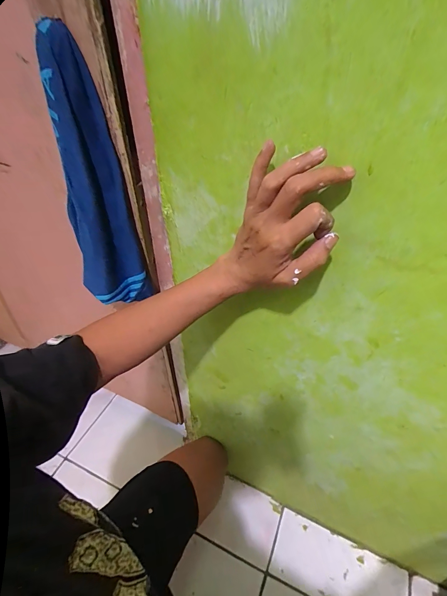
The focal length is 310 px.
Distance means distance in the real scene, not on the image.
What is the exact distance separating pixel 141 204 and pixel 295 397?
37.9cm

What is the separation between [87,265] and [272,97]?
34.0cm

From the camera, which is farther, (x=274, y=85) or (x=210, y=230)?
(x=210, y=230)

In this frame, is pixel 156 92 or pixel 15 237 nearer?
pixel 156 92

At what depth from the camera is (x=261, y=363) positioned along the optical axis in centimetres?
48.5

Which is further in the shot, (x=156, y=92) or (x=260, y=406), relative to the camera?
(x=260, y=406)

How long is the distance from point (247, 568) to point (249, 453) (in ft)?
0.89

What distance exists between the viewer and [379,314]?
33.3 cm

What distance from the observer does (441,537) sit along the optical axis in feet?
1.92

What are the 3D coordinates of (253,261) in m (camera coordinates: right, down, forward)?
(0.030, -0.036, 0.308)

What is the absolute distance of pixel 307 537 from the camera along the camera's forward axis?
0.77 meters

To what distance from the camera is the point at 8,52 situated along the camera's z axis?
14.14 inches

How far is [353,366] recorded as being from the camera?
1.303ft

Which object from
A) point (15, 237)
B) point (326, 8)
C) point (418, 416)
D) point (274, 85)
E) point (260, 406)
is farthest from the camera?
point (15, 237)

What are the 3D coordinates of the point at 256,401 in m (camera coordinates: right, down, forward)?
(0.060, 0.191, 0.568)

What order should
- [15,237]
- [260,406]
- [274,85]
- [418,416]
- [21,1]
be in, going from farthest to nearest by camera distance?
[15,237] > [260,406] > [418,416] > [21,1] > [274,85]

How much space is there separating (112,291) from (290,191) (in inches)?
13.38

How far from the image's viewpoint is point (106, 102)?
340 mm

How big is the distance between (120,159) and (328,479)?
688 mm

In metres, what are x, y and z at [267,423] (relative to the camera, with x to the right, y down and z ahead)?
(0.084, 0.239, 0.592)

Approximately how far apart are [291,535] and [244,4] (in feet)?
3.23

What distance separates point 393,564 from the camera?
73.3cm

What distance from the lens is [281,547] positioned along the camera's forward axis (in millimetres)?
755
